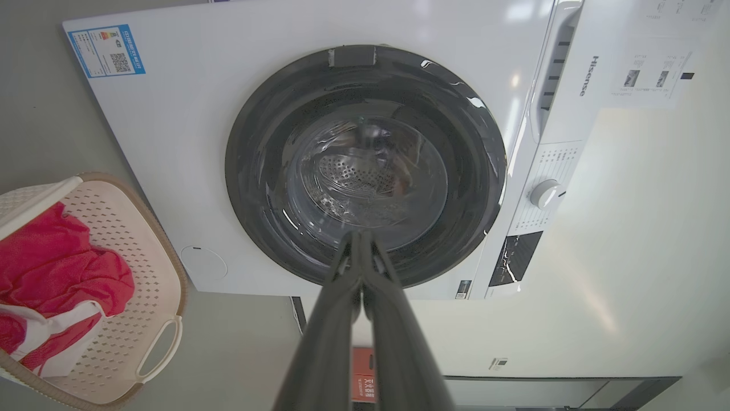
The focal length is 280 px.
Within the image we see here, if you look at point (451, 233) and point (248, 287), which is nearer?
point (451, 233)

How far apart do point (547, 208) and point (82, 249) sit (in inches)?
31.11

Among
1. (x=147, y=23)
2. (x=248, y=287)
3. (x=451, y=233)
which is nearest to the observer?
(x=147, y=23)

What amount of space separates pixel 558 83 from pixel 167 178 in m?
0.692

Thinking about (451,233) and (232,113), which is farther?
(451,233)

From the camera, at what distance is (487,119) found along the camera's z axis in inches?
16.57

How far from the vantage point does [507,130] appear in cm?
44.1

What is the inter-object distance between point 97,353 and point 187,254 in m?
0.258

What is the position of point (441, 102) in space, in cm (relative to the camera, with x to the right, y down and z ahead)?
(11.7, -13.7, 41.0)

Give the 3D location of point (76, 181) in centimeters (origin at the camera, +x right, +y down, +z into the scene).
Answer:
(-34.5, -1.8, 32.9)

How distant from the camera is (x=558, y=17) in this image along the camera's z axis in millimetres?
355

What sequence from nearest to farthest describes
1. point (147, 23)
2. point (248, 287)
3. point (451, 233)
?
1. point (147, 23)
2. point (451, 233)
3. point (248, 287)

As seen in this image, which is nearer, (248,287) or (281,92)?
(281,92)

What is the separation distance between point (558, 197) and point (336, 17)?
1.559 feet

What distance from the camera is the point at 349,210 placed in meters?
0.598

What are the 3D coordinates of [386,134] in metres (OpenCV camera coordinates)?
(0.044, -0.109, 0.495)

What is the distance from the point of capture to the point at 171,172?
0.537 meters

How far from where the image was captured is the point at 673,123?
0.579 m

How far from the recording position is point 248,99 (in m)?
0.430

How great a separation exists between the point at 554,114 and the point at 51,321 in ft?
2.497

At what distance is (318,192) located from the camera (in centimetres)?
57.1

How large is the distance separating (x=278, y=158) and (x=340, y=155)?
0.114m

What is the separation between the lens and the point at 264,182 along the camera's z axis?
1.684ft
